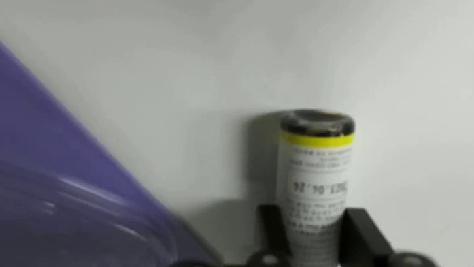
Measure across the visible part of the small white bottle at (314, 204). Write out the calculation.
Real size ≈ 2.2 cm
Edges: (277, 202), (345, 207)
Apparent size = √((345 - 277)² + (207 - 202)²) = 68 px
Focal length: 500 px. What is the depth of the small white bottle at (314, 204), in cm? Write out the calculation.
Distance = focal length × real size / apparent size = 500 × 2.2 / 68 = 16.2 cm
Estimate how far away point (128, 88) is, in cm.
16.5
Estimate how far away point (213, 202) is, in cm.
18.1
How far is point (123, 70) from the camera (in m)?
0.163
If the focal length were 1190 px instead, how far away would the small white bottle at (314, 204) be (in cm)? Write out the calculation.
Distance = focal length × real size / apparent size = 1190 × 2.2 / 68 = 38.5 cm
